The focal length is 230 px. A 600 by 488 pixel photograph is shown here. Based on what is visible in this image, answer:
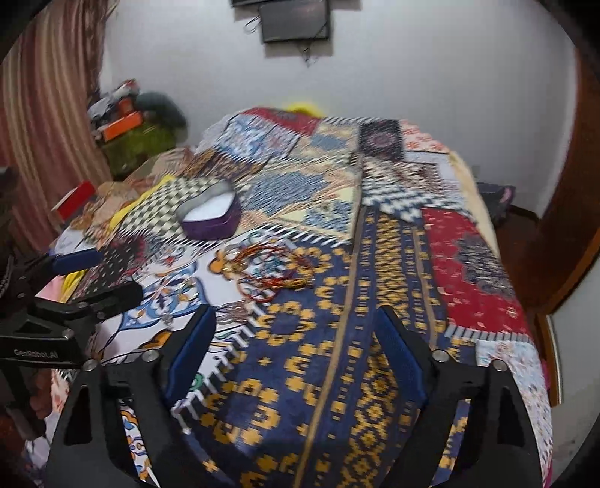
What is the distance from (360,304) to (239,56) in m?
1.569

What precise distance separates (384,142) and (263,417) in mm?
703

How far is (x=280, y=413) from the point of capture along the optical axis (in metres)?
0.095

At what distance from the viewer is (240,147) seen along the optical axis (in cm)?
55.7

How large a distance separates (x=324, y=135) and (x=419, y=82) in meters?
0.904

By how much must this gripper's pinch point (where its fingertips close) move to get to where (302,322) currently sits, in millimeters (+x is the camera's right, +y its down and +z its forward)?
(6, 15, 27)

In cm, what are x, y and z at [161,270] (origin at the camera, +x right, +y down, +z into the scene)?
(-16.3, 2.8, 25.6)

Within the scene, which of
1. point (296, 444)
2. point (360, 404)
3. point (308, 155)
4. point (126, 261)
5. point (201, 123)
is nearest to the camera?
point (296, 444)

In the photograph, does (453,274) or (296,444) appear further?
(453,274)

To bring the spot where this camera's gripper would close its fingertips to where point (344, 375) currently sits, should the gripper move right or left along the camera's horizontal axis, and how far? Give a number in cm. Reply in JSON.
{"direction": "right", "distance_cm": 2.9}

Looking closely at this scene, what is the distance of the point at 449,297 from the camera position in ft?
0.563

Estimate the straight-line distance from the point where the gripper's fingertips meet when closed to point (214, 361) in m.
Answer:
0.062

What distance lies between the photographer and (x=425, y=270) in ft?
0.688

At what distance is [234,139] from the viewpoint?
1.843 ft

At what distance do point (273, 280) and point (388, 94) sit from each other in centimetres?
138.1

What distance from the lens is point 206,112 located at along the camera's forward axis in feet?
4.484

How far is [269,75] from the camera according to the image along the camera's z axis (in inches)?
44.43

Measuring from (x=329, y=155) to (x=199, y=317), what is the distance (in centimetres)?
42.3

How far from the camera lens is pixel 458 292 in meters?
0.177

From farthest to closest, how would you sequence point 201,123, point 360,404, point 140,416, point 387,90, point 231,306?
1. point 201,123
2. point 387,90
3. point 231,306
4. point 360,404
5. point 140,416

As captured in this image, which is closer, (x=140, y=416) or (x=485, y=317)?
(x=140, y=416)

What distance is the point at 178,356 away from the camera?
0.234 feet

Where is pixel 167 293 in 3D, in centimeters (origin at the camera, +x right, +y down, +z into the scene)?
(-11.4, 4.2, 18.8)

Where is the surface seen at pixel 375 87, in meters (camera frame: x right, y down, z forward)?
(0.482, -0.929, 1.040)

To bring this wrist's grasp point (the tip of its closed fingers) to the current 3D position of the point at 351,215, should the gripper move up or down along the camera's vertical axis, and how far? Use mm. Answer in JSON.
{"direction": "up", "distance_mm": 75}

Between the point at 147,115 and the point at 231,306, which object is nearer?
the point at 231,306

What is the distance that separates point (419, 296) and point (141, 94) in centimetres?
183.4
